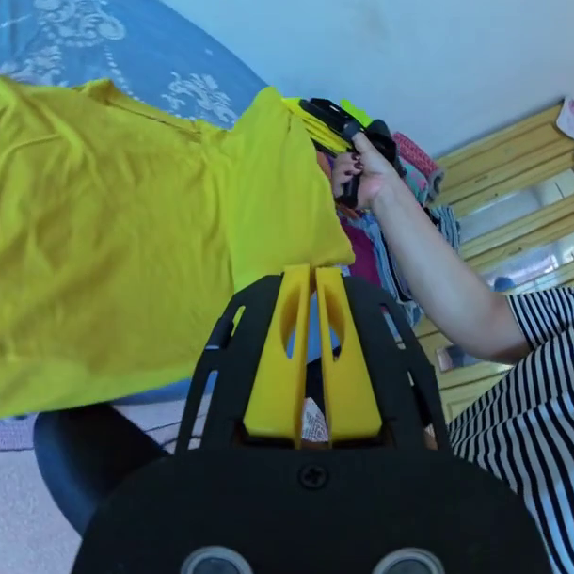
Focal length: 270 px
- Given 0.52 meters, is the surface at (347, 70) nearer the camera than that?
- No.
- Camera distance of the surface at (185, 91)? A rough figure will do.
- Approximately 0.7 meters.
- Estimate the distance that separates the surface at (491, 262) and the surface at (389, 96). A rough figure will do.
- Approximately 1.7 meters.
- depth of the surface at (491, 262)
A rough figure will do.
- Approximately 2.0 meters.
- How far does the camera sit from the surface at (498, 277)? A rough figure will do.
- Approximately 2.0 meters.
